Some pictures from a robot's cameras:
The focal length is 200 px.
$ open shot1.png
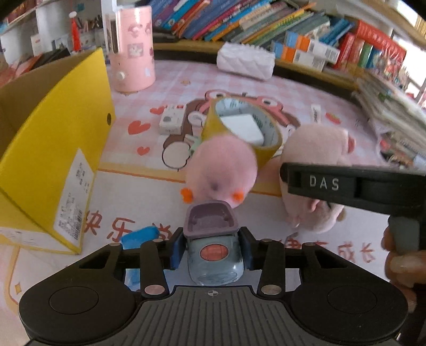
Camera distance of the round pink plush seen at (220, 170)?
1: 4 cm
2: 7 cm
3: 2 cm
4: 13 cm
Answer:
4
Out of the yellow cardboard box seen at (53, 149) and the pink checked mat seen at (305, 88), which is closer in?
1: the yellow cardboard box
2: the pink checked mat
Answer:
1
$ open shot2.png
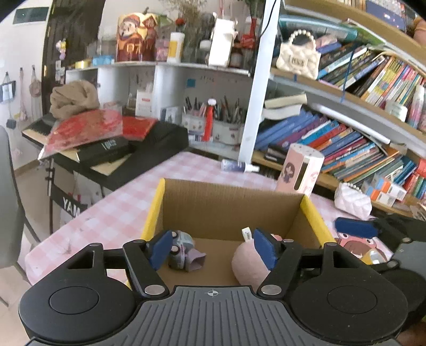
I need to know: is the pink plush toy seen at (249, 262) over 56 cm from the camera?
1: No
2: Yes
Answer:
1
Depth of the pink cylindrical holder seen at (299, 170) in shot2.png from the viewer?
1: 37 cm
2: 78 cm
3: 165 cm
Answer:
1
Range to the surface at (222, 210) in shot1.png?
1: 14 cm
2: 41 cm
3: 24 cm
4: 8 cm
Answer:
1
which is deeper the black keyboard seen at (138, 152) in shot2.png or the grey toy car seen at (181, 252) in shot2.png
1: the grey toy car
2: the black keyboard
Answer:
2
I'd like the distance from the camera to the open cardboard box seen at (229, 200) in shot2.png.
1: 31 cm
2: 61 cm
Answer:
1
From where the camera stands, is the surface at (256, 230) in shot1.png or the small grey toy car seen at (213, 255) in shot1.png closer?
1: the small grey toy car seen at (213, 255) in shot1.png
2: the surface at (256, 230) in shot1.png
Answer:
1
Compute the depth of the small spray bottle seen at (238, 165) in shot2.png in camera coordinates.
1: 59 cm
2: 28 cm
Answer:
1
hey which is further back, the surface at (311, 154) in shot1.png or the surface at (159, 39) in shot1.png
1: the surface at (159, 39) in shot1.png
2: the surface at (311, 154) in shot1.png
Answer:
1
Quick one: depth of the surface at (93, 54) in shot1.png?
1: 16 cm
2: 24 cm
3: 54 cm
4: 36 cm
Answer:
1
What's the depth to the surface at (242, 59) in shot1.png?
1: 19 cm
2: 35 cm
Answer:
2
